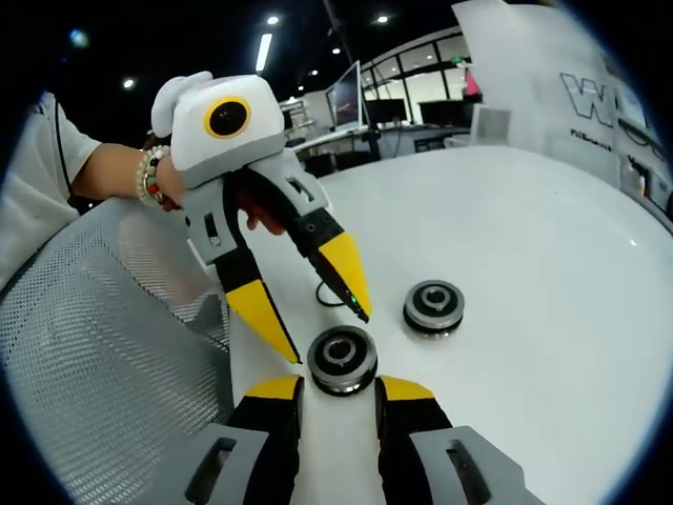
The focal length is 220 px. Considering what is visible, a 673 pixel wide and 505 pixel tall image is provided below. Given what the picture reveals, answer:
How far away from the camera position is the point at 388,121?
2.217 metres

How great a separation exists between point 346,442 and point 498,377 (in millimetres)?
97

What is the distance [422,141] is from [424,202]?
192.1cm

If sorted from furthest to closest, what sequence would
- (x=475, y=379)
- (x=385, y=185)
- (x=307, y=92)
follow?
(x=307, y=92) → (x=385, y=185) → (x=475, y=379)

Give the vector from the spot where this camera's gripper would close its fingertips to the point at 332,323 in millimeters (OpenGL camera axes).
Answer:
(-9, 19, -41)

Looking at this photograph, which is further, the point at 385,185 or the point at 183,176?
the point at 385,185

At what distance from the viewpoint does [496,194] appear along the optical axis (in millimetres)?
297

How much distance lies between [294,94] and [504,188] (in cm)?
550.3

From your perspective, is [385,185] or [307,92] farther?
[307,92]

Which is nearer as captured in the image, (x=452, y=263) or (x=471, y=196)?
(x=452, y=263)

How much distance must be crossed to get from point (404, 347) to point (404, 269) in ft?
0.270

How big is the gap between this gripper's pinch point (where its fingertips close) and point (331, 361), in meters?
0.015

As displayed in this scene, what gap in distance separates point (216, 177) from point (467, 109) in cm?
264.9

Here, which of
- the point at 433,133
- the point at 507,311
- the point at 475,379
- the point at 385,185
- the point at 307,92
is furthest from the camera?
the point at 307,92

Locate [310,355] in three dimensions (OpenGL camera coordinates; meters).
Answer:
(-0.017, -0.053, -0.127)

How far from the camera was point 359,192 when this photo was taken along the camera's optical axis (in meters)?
0.408

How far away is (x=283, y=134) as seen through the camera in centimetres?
12.4

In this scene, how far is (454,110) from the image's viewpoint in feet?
6.864

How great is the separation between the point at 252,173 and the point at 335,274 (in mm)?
88

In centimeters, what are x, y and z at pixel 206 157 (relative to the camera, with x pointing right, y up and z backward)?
(-7.8, 6.5, -10.2)

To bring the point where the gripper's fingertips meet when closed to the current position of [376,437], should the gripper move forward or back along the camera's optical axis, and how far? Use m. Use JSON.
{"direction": "back", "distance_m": 0.033}

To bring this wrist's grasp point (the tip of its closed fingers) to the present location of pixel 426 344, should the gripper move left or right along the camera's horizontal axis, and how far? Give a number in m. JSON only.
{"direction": "right", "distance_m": 0.053}

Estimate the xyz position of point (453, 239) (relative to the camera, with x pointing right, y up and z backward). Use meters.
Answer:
(0.125, 0.031, -0.220)

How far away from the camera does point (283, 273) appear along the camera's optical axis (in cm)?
23.9

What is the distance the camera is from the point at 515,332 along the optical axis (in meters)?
0.115

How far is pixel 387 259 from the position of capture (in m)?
0.218

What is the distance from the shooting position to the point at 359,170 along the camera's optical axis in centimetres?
56.3
